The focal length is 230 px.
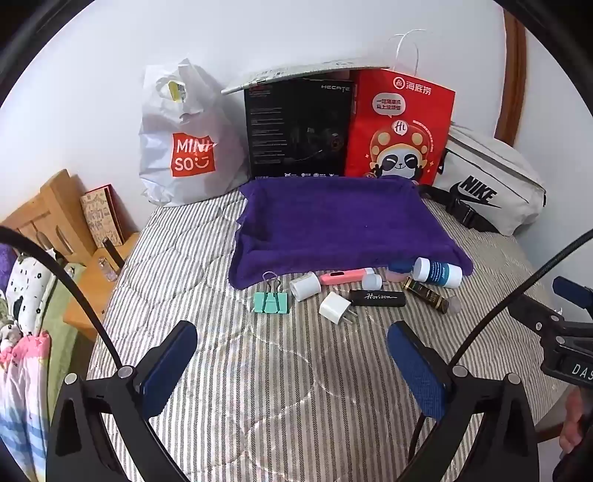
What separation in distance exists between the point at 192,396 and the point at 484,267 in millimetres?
511

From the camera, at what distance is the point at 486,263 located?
328 mm

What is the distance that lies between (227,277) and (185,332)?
0.231 m

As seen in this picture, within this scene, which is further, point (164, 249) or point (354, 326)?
point (164, 249)

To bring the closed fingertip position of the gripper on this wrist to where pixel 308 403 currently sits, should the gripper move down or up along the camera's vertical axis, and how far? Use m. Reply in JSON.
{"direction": "down", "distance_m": 0.117}

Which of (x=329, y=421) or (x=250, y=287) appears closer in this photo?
(x=329, y=421)

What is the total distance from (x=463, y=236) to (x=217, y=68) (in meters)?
0.656

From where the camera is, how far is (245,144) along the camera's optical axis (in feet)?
1.427

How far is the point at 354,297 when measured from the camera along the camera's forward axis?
28.1cm

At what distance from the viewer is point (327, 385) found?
0.705ft

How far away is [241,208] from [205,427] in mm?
375

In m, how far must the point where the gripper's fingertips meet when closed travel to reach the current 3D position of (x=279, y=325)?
0.146

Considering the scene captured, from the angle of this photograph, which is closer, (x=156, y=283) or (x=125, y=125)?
(x=156, y=283)

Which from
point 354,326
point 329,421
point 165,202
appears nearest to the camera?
point 329,421

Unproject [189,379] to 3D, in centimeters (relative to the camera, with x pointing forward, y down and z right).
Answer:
(21.5, 14.1, -11.9)

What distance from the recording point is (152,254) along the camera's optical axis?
35.0 cm

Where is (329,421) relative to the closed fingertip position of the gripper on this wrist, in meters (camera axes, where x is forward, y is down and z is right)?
(0.056, 0.133, 0.038)

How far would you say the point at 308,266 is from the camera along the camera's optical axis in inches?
12.34

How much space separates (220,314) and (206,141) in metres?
0.286

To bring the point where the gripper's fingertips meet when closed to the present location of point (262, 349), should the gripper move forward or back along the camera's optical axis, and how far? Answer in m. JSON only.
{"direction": "forward", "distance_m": 0.117}

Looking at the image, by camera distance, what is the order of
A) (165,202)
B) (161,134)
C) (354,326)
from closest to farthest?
(354,326) < (161,134) < (165,202)

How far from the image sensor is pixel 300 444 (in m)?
0.170

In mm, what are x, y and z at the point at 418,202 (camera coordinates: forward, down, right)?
(398, -110, 253)

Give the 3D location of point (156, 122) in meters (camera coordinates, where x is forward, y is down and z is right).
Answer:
(0.296, -0.237, -0.239)

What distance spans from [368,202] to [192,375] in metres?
0.423

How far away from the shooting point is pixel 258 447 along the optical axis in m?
0.167

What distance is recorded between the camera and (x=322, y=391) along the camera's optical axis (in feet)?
0.690
